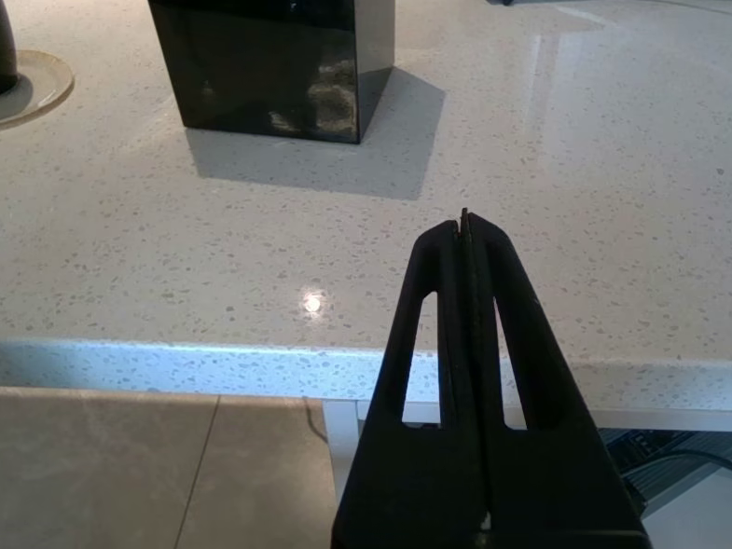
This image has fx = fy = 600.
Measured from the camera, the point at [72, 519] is 107.5 centimetres away.
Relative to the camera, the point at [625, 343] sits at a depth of 26.6 centimetres.
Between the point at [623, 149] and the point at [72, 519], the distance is 109.3 centimetres.
